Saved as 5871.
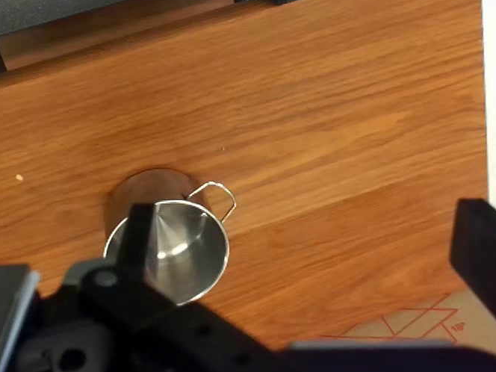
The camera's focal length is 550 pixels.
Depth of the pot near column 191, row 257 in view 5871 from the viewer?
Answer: Roughly 0.472 m
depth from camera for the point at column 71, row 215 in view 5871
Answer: Roughly 0.452 m
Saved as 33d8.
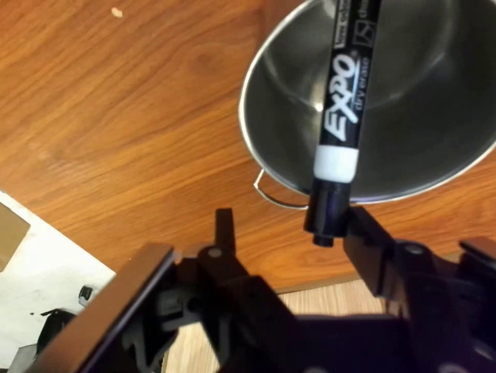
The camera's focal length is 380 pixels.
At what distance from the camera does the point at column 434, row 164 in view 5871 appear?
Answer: Roughly 0.520 m
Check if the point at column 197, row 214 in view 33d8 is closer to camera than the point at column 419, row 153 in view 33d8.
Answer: No
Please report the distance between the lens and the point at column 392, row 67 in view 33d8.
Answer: Roughly 0.192 m
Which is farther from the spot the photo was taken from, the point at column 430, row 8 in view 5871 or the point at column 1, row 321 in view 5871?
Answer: The point at column 430, row 8 in view 5871
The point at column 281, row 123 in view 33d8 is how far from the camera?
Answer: Roughly 0.186 m
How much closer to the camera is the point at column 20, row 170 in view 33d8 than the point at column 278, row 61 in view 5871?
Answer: 0.159 m
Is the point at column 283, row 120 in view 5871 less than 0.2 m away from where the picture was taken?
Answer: No
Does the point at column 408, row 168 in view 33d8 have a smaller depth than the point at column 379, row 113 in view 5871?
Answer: Yes
